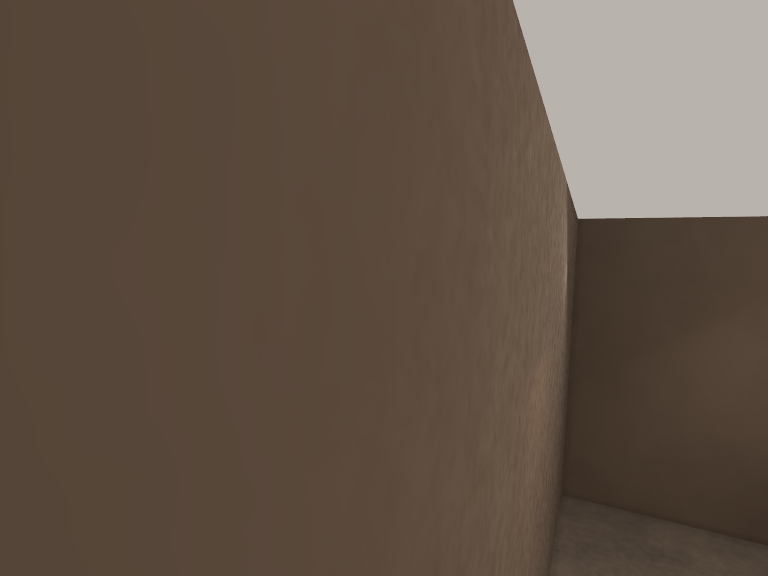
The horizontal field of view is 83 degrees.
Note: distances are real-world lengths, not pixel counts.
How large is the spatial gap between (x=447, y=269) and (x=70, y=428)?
0.40m

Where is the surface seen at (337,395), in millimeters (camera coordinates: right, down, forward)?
(-31, 72, 291)

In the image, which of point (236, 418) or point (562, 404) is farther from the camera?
point (562, 404)

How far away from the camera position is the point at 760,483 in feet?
10.40

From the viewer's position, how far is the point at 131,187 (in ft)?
0.51

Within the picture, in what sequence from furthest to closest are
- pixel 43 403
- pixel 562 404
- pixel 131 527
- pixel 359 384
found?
pixel 562 404, pixel 359 384, pixel 131 527, pixel 43 403

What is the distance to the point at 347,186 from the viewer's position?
0.29m

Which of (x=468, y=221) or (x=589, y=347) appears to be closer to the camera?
(x=468, y=221)

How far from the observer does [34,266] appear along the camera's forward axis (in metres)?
0.13

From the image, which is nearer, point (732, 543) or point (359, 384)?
point (359, 384)

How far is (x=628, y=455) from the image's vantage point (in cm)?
353.9

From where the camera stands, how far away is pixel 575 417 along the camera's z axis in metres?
3.71

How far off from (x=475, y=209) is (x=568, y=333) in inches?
117.36

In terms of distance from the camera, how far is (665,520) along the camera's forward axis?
3.44 metres

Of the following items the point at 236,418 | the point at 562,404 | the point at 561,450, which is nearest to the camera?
the point at 236,418

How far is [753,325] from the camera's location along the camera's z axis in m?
3.16

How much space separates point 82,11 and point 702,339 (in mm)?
4076

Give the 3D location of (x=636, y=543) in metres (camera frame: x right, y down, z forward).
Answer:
(1.831, 1.853, 3.132)

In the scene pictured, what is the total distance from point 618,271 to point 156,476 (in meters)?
3.92

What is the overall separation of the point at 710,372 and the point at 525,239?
10.532 feet

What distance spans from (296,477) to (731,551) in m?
4.18

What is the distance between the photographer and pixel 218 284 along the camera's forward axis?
0.19 metres

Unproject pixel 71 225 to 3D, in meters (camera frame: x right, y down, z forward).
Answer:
(-0.100, -0.020, 0.138)
